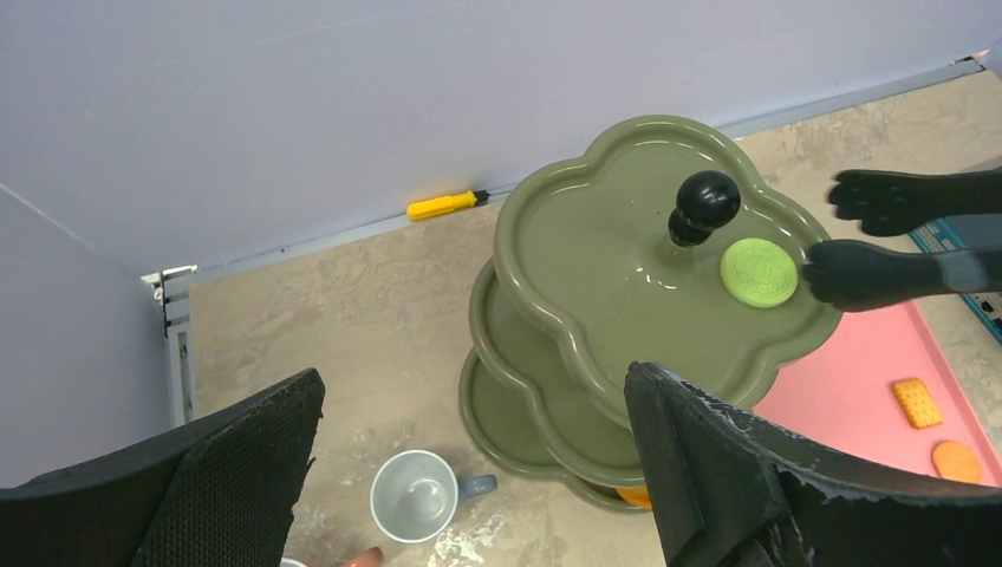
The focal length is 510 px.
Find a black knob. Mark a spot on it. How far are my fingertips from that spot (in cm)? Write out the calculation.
Where the fingertips would meet: pixel (481, 374), depth ≈ 14.8 cm
Black knob: pixel (708, 201), depth ≈ 23.9 cm
Ahead = object depth - fingertip depth = 23.9 - 14.8 = 9.1 cm
Right of the fingertips ≈ 10.2 cm
Down from the fingertips ≈ -6.6 cm
Total distance = √(ahead² + right² + down²) = √(9.1² + 10.2² + (-6.6)²) = 15.2 cm
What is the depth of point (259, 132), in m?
0.461
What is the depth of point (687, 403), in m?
0.108
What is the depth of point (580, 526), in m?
0.465
